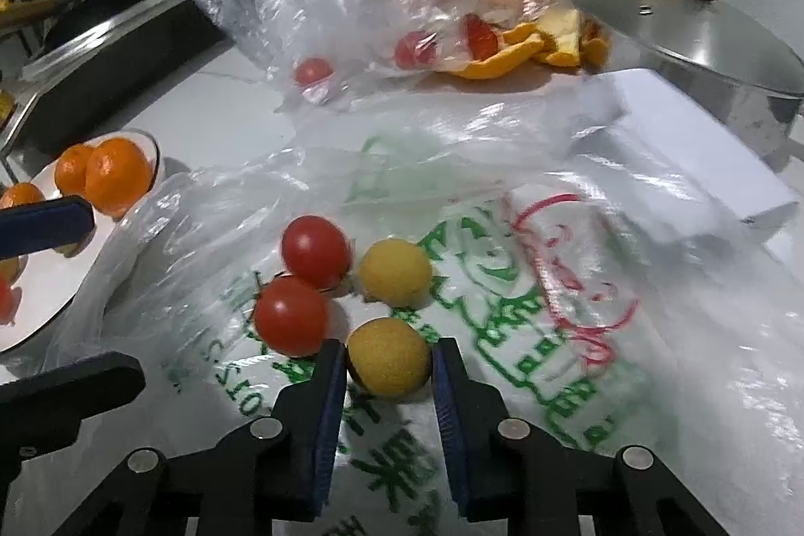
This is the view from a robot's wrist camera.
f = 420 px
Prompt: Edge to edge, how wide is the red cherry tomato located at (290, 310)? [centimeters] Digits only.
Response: 2.6

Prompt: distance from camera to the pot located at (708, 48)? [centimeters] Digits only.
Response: 16.5

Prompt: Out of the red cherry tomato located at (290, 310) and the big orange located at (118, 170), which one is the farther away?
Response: big orange

